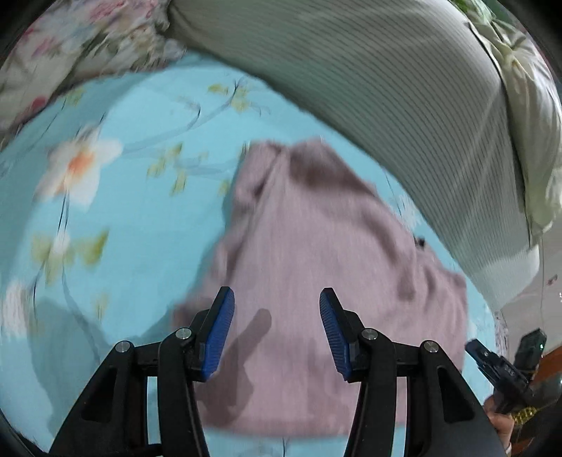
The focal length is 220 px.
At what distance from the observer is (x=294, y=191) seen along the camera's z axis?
215mm

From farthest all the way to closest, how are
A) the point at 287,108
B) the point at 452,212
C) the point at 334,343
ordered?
1. the point at 452,212
2. the point at 287,108
3. the point at 334,343

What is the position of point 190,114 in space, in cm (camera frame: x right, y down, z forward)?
(-10.0, -14.1, 20.9)

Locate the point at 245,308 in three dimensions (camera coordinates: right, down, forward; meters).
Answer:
(-0.023, 0.053, 0.154)

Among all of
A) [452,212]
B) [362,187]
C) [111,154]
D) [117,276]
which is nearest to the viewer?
[117,276]

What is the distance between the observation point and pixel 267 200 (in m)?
0.196

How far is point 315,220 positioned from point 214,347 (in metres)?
0.162

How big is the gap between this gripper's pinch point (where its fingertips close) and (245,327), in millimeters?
43

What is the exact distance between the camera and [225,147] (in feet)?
0.699

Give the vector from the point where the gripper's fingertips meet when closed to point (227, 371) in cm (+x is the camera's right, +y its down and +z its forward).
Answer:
(-3.5, 6.2, 0.0)

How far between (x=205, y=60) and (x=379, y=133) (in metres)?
0.316

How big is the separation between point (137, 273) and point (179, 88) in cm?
23.8

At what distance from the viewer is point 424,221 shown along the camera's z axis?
35.9 centimetres

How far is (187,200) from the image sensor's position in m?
0.179

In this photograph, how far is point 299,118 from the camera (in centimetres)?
27.9

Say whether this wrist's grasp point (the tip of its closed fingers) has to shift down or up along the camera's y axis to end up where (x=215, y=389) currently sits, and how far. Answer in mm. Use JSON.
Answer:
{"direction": "down", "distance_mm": 74}

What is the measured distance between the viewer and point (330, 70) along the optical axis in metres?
0.255

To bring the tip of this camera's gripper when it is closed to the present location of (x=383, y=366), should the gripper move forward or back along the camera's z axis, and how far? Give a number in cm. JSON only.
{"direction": "back", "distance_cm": 7.5}

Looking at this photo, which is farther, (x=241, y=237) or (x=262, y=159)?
(x=262, y=159)

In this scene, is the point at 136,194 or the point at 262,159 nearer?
the point at 136,194

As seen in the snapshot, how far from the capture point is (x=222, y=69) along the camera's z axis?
0.253 m

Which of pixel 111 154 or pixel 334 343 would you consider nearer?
pixel 334 343

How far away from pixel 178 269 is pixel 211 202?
6.8 centimetres

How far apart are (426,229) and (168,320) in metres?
0.444

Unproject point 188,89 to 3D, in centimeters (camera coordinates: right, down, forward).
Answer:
(-11.7, -19.4, 22.0)

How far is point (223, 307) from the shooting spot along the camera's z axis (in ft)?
0.326

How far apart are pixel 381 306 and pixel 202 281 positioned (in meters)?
0.186
